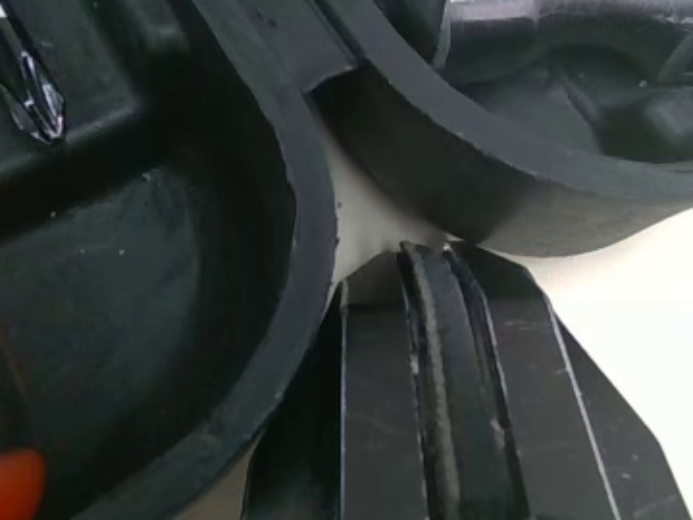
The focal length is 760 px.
- What's the z-distance of point x=106, y=353 from the camera? Measure in cm. Number only.
= 9.0
- Tell me the distance between the camera and point x=31, y=210. Measure in cm. Number only.
= 9.2
- What's the depth of point x=45, y=457 in this frame? Measure in cm. Number only.
= 8.6
- How far back from the lens is point x=305, y=332? Measure in cm. Number only.
= 6.5
- Looking at this photo, is point x=43, y=422 farther from the camera than point x=690, y=257? Return a boolean.
= False
- Compute the depth of point x=22, y=197 in camera coordinates. Measure in cm. Number only.
= 9.0
- How far does point x=106, y=353 sit from point x=31, y=210? Measure in cm. Number only.
= 1.9
